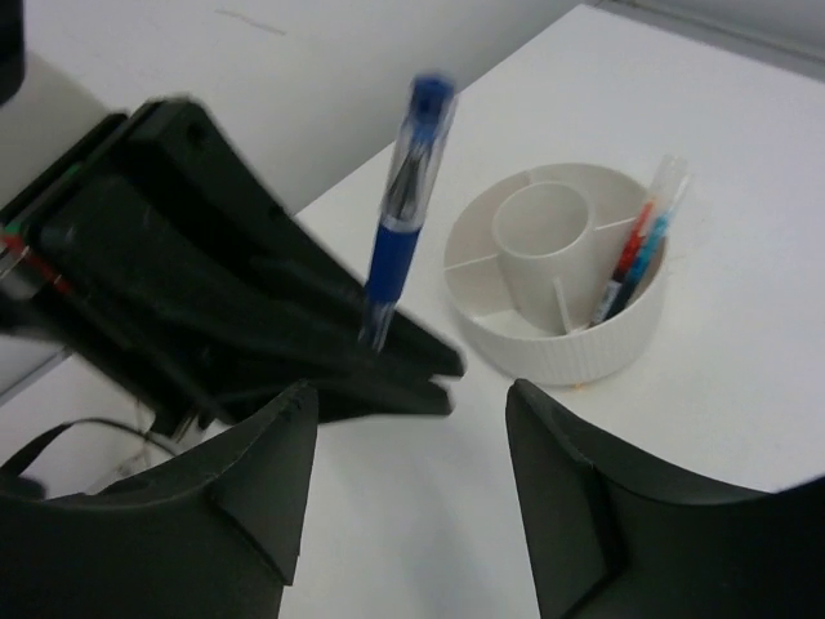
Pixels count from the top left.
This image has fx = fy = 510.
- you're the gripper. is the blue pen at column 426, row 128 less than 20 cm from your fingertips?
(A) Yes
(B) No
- A
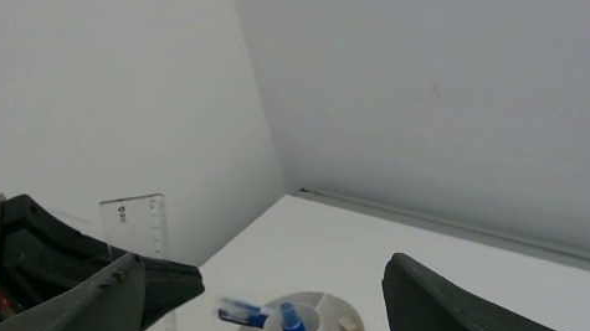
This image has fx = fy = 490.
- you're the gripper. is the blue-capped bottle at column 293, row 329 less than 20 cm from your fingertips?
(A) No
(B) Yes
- A
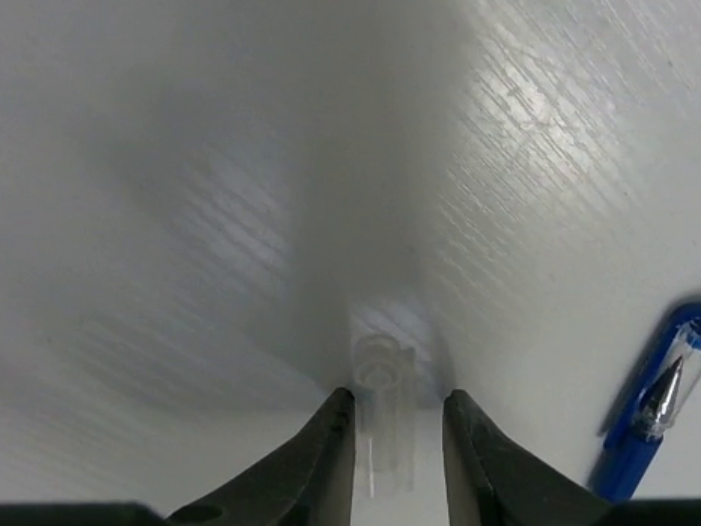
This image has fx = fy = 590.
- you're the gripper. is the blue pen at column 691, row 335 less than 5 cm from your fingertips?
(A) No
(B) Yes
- A
